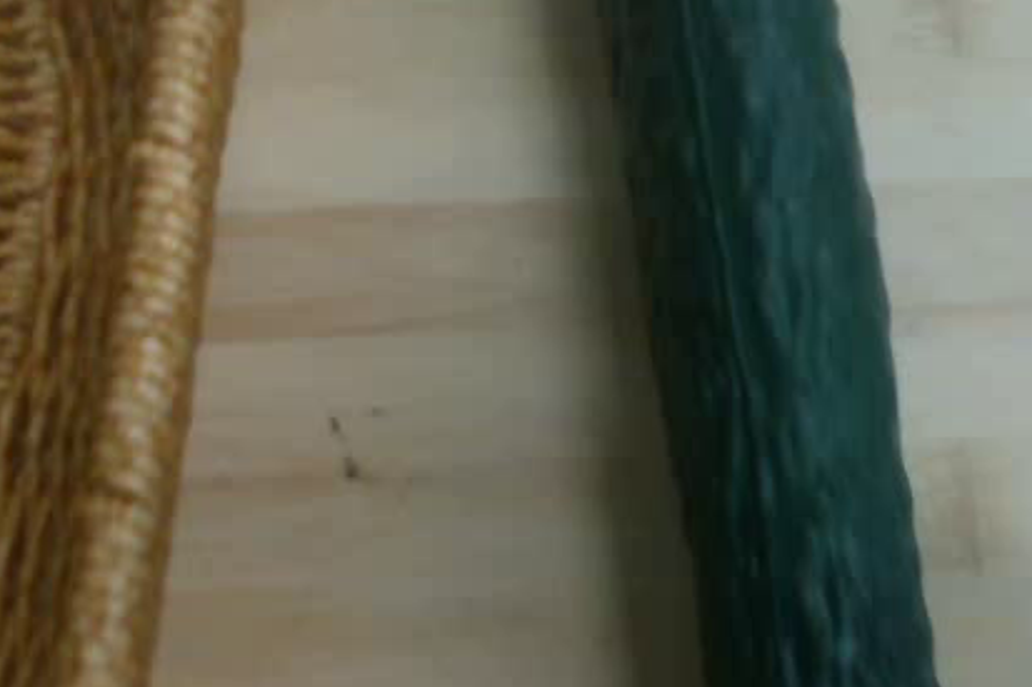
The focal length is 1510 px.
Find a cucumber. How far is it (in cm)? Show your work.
Position in the image: (775, 438)
Opposite edges: (683, 504), (906, 471)
Apparent size = √((906 − 683)² + (504 − 471)²) = 225 px
Actual size ≈ 3.4 cm
Depth = focal length × actual size ÷ apparent size = 1510 × 3.4 ÷ 225 = 22.8 cm
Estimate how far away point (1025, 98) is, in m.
0.28
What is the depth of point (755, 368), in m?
0.22
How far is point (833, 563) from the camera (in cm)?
21.7
